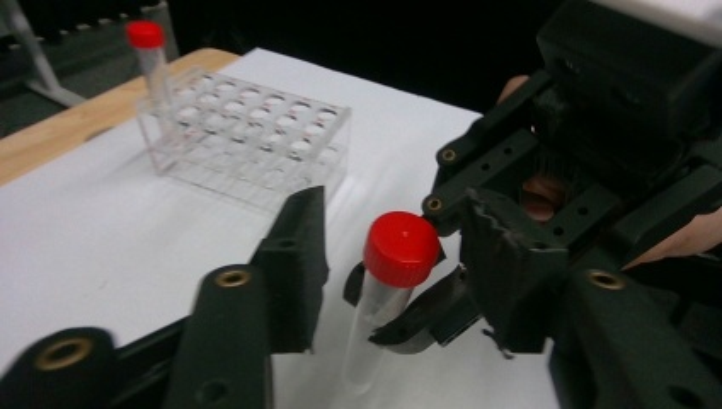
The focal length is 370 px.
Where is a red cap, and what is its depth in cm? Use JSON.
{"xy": [402, 247], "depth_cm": 10.7}
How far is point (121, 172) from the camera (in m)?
0.332
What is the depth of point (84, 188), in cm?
31.4
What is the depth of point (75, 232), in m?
0.280
